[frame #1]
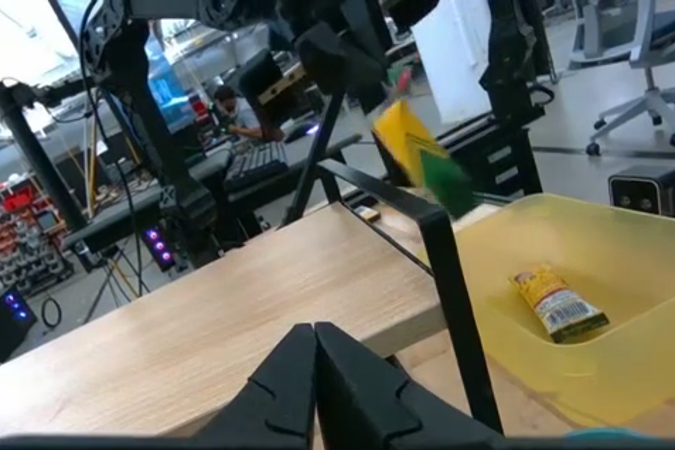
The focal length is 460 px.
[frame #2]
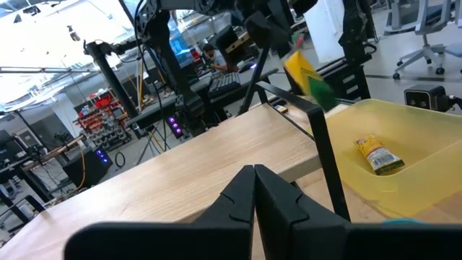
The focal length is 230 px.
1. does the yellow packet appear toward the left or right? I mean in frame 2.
right
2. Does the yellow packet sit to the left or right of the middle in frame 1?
right
